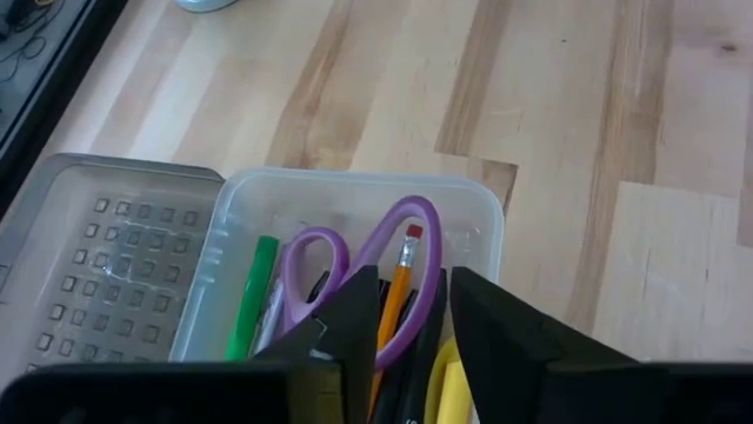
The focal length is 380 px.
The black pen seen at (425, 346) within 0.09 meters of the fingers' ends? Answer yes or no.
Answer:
Yes
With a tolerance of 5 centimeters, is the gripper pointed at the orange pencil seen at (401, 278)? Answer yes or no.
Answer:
Yes
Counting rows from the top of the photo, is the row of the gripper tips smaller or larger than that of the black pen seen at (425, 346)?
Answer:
Smaller
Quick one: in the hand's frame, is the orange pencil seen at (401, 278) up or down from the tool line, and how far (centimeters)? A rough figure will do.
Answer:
Down by 3 centimeters
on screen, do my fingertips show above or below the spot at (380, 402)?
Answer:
Above
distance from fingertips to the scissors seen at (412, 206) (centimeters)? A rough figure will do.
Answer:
Approx. 7 centimeters
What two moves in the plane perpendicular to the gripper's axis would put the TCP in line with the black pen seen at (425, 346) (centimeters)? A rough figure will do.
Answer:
Right by 1 centimeter; down by 5 centimeters
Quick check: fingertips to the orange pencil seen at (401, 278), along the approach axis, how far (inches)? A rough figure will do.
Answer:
Approx. 2 inches
